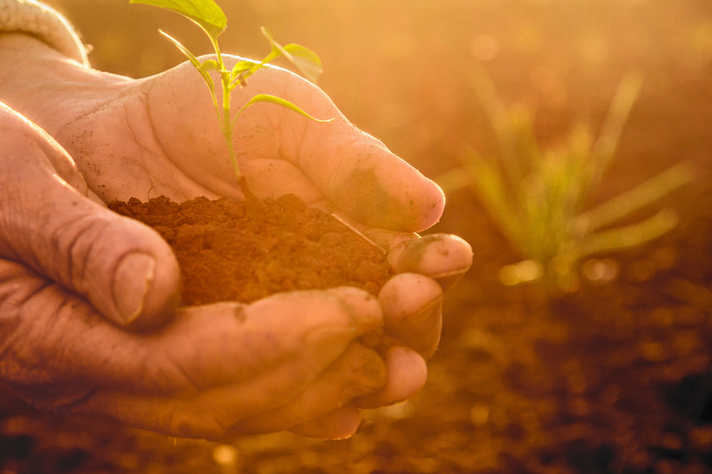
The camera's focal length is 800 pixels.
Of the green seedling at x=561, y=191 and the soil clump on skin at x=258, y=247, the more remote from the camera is the green seedling.
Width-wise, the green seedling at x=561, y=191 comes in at 15.1 cm.
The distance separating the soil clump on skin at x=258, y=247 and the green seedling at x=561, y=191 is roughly 30.7 cm.
